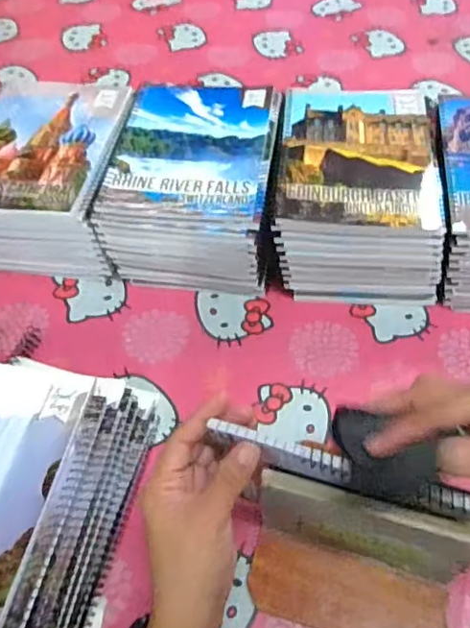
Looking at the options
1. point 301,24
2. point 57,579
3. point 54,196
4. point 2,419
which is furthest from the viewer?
point 301,24

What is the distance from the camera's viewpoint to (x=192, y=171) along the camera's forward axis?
52.8 centimetres

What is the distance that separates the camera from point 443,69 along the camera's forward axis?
2.612 feet

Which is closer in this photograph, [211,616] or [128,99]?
[211,616]

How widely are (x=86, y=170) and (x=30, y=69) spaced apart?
444 mm

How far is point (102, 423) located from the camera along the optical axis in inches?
17.06

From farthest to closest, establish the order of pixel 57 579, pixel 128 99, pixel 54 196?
pixel 128 99 → pixel 54 196 → pixel 57 579

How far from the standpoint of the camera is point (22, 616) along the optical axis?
36.5cm

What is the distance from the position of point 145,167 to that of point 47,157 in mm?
104

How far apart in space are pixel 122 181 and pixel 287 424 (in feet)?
0.903

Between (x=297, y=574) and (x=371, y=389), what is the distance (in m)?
0.174

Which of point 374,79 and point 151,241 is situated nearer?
point 151,241

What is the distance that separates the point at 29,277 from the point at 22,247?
60mm

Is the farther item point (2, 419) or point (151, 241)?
point (151, 241)

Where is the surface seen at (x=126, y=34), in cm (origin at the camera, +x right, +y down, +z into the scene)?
(-18.0, -46.5, 90.7)

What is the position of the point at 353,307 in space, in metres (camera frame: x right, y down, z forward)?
(0.125, -0.007, 0.566)

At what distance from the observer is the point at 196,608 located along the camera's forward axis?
0.326 meters

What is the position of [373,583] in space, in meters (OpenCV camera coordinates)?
(0.106, 0.205, 0.418)

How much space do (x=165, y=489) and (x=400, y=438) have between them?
0.475ft

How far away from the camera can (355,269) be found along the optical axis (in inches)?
20.94

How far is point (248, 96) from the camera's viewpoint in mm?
581

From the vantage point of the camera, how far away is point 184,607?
12.79 inches

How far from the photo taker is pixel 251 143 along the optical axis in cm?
54.3
